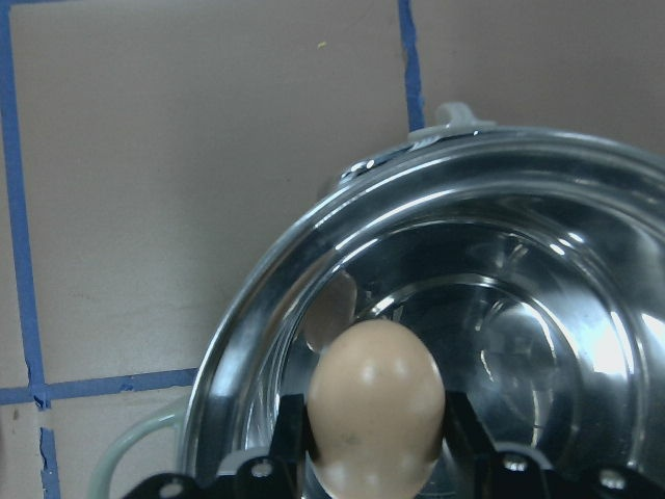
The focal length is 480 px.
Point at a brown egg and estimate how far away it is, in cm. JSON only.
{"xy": [377, 395], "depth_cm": 14.1}
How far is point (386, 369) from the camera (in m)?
0.144
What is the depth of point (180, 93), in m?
0.275
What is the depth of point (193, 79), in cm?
27.5
